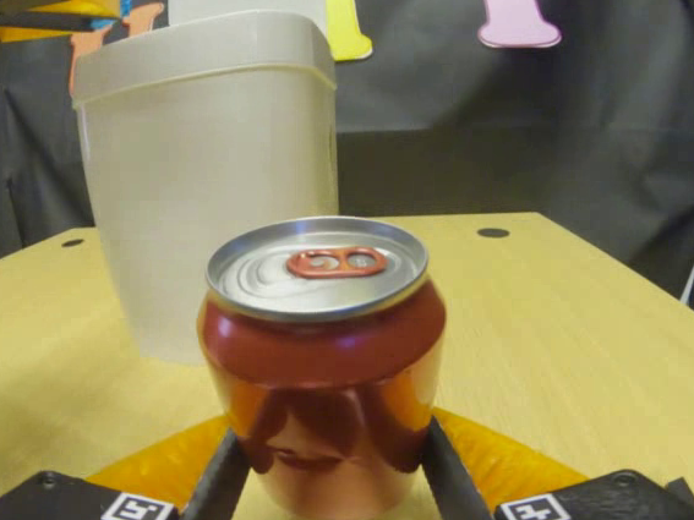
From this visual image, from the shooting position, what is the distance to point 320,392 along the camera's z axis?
0.267 ft

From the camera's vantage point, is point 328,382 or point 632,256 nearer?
point 328,382

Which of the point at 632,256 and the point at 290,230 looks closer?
the point at 290,230

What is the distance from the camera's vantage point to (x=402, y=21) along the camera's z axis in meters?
0.622

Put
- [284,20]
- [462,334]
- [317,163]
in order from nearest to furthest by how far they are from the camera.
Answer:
[284,20], [317,163], [462,334]

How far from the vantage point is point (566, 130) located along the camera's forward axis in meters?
0.637

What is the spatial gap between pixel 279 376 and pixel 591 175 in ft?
2.627

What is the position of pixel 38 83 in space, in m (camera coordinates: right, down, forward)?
(-0.917, -0.581, 0.765)

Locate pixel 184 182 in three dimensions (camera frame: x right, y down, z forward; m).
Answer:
(-0.114, -0.061, 0.252)

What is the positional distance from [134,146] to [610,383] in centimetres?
40.9

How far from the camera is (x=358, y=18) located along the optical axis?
63.8cm

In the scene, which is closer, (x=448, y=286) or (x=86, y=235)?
(x=448, y=286)

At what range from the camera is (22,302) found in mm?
435

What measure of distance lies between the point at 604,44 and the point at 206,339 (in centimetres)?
86.1

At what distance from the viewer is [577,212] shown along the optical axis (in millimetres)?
700

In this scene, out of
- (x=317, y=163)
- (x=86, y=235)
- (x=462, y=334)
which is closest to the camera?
(x=317, y=163)

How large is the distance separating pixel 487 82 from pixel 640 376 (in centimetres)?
62.8

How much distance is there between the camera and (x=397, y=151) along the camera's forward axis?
0.724 m

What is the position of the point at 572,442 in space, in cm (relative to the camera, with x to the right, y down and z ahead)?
(14.3, 13.3, 19.2)

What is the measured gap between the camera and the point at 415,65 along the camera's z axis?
651 mm

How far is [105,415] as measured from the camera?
0.774 feet

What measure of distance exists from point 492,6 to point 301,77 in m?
0.603

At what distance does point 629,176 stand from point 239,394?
844 millimetres
